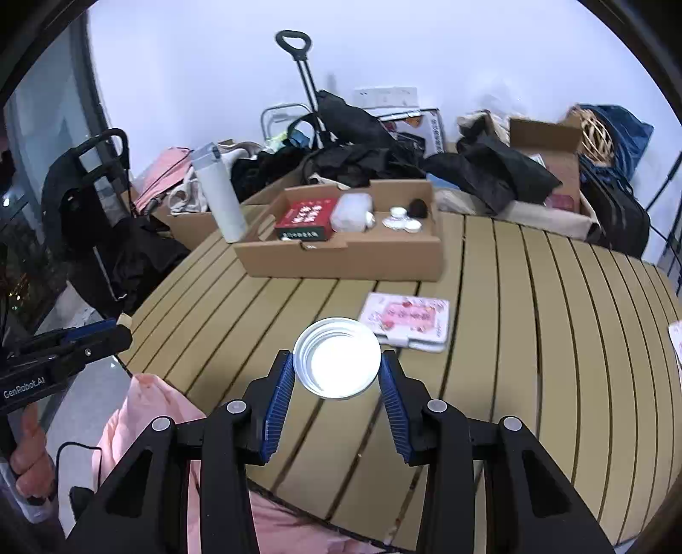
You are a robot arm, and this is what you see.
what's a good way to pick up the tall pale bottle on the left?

grip it around the middle, keeping it upright

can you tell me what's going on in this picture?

a black and blue gripper is holding something round and white over a slatted wooden table, with an open cardboard box on it and a pile of bags and other stuff behind.

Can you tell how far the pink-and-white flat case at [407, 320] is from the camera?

28.9 centimetres

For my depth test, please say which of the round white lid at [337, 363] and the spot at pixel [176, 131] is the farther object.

the spot at pixel [176, 131]

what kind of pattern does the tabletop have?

it has light tan planks with dark lines running between them.

